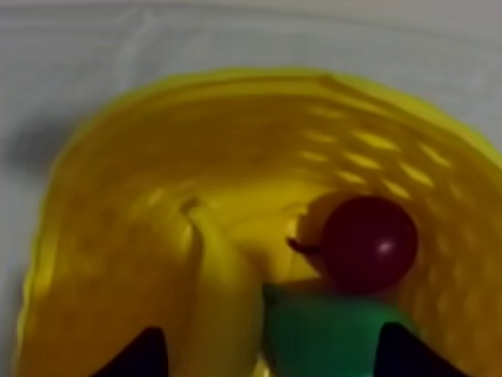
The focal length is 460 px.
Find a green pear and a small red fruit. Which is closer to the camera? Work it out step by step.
Green pear: at (326, 352), depth: about 20.7 cm
Small red fruit: at (370, 243), depth: about 22.9 cm
Compare the depths: 20.7 < 22.9
Answer: green pear
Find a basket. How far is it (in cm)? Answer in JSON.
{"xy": [102, 217], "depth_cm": 19.5}
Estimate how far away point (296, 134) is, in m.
0.22
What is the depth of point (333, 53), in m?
0.30
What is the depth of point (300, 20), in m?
0.30
